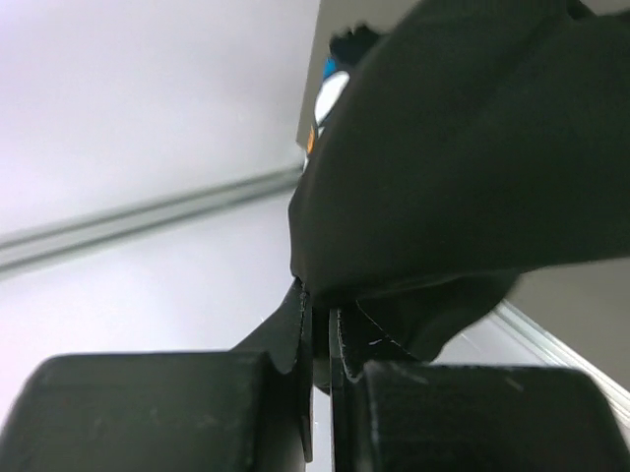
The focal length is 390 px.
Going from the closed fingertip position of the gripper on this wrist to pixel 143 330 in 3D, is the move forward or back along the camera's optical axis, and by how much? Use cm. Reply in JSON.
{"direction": "forward", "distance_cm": 21.3}

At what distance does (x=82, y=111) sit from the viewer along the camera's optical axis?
361 mm

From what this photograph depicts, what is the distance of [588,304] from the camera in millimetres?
333

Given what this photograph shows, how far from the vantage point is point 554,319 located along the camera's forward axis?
359 millimetres

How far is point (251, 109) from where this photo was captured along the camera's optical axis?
486 millimetres

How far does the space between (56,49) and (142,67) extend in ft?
0.233

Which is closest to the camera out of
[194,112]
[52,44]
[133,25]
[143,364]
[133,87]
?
[143,364]

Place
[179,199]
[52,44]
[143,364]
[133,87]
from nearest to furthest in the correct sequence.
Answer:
1. [143,364]
2. [52,44]
3. [133,87]
4. [179,199]

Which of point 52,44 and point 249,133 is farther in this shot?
point 249,133

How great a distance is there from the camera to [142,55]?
14.44 inches

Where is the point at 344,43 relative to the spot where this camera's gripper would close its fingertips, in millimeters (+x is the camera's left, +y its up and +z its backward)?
(-21, 196, -201)

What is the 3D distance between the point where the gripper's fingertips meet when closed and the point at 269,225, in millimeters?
374

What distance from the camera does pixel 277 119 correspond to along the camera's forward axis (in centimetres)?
52.3

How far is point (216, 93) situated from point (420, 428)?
466mm

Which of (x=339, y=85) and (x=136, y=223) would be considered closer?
(x=339, y=85)

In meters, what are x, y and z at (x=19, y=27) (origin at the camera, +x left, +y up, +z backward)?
(0.236, 0.164, -0.299)

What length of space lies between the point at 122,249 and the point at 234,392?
0.453 metres

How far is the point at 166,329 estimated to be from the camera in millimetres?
368

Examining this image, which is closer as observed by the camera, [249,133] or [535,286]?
[535,286]

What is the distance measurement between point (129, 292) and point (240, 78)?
27.1 cm

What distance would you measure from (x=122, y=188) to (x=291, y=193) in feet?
0.767

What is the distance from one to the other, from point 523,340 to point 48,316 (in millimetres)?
465

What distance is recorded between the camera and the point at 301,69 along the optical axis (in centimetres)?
50.0

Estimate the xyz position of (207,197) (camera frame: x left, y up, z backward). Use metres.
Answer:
(0.147, 0.051, -0.500)

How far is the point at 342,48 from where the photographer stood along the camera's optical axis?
1.142 ft

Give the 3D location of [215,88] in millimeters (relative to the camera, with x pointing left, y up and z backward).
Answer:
(120, 169, -436)

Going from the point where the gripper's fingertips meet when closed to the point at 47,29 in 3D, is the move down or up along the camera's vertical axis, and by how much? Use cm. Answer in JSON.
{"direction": "up", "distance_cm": 18.9}
